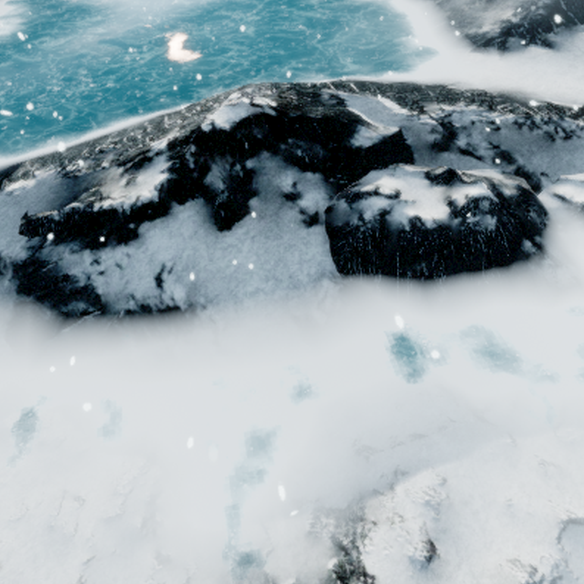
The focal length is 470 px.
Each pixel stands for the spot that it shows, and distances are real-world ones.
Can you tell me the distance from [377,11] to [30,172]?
726 cm

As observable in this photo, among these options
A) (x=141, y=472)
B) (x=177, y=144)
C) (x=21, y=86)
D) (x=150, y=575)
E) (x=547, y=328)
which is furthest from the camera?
(x=21, y=86)

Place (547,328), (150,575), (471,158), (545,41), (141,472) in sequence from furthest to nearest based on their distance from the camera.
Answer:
(545,41) → (471,158) → (547,328) → (141,472) → (150,575)

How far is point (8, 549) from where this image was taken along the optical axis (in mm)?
3160

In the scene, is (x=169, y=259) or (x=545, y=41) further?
(x=545, y=41)

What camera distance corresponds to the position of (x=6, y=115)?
745 centimetres

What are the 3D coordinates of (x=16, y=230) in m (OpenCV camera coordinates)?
(-2.92, -0.67, 4.85)

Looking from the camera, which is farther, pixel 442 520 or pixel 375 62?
pixel 375 62

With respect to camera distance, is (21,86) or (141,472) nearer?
(141,472)

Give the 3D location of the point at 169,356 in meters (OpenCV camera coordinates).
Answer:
(-1.09, 0.56, 4.16)

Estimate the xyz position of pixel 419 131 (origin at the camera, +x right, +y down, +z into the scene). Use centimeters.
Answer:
(144, -184, 531)

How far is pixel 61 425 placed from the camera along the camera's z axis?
12.5 feet

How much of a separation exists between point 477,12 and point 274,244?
6409 mm

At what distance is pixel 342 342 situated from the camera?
166 inches

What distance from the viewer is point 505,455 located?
3460 millimetres

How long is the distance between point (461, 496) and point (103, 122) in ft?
22.2

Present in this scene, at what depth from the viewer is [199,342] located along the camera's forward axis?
4.21 m

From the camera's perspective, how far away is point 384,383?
13.0 feet

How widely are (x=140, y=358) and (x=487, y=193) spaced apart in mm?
3546

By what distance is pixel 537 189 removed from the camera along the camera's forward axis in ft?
16.6

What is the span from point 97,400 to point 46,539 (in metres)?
1.08

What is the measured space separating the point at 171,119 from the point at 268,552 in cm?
458

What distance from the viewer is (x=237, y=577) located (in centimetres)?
305
